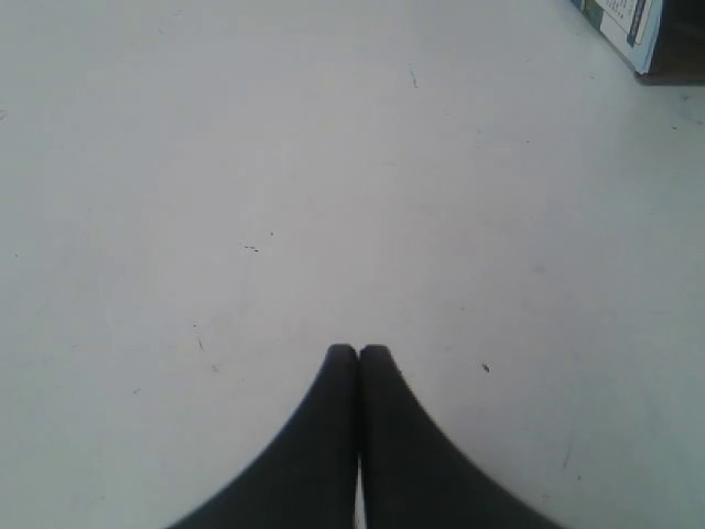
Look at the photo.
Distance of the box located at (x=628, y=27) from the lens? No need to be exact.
Approx. 0.44 metres
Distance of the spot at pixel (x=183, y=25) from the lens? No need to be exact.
Approx. 0.54 metres
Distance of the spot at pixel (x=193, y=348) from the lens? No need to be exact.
Approx. 0.27 metres
